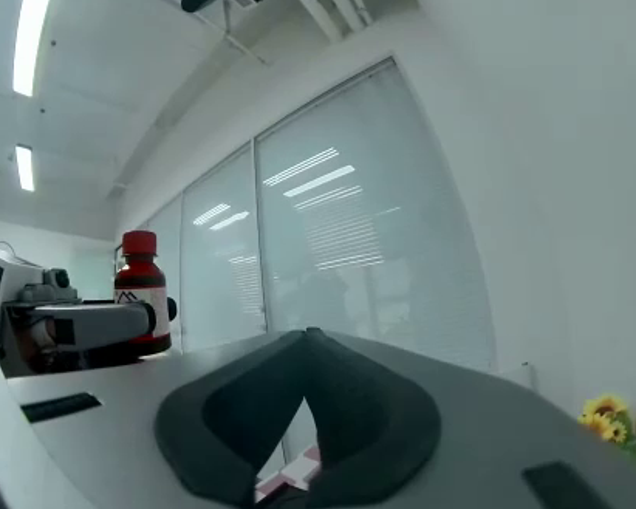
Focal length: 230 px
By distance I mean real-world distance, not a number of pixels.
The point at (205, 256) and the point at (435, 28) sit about 213.5 cm from each other.
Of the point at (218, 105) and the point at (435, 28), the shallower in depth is the point at (435, 28).
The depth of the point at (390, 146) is 99.5 cm.
